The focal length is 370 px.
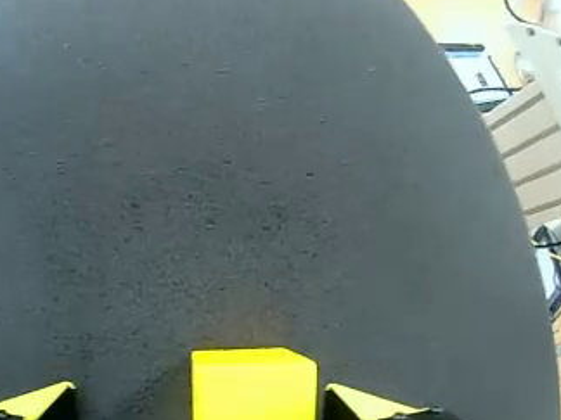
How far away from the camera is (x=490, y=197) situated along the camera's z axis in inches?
5.97

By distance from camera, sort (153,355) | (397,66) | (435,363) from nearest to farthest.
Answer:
1. (153,355)
2. (435,363)
3. (397,66)

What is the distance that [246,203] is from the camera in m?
0.12

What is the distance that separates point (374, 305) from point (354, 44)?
112 millimetres

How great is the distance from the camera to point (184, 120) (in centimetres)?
12.2

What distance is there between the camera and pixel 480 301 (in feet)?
0.45

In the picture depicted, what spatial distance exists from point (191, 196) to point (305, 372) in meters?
0.07

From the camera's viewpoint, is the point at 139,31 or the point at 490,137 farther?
the point at 490,137

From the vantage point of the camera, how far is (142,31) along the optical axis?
12.9cm

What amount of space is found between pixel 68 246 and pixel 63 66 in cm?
7.4

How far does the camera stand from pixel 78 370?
9.1 cm

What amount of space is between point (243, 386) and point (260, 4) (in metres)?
0.15

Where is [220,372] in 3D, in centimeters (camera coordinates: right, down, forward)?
(-1.3, 3.7, 7.7)

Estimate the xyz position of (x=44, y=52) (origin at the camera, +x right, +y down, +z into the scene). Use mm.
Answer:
(-91, -69, 117)

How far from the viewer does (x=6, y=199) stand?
0.323 ft

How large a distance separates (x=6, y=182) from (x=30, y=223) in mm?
20

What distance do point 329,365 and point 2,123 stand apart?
0.484ft

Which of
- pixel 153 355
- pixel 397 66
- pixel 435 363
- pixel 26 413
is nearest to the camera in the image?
pixel 26 413

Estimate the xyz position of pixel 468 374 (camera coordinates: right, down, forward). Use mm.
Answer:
(82, 63, 126)

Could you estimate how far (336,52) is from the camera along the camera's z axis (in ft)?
0.49

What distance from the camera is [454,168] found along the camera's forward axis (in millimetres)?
149

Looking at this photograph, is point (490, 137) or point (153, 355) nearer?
point (153, 355)

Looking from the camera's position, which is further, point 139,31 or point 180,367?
point 139,31
